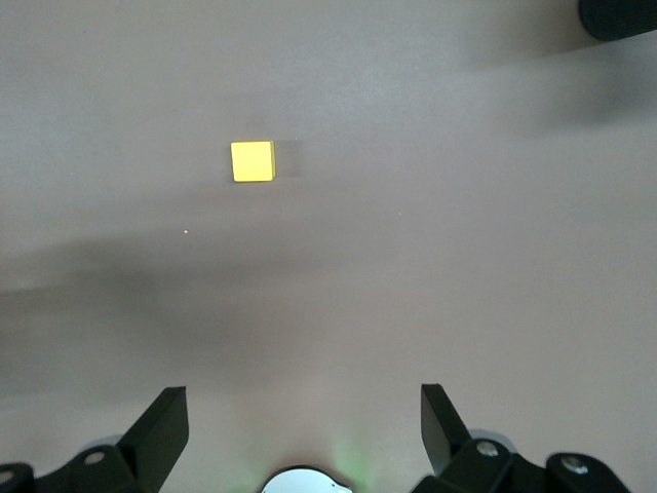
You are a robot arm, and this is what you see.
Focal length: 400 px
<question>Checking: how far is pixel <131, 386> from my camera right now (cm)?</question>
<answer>Its depth is about 64.6 centimeters.</answer>
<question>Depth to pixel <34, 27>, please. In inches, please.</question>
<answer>I'd say 19.5 inches.</answer>
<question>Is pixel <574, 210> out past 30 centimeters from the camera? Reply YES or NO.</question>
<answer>YES</answer>
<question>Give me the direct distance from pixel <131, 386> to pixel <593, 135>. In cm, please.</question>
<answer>Approximately 80.2 centimeters.</answer>
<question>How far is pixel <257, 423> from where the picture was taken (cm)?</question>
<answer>67.4 centimeters from the camera.</answer>
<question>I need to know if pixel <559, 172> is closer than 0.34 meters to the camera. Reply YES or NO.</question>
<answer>NO</answer>
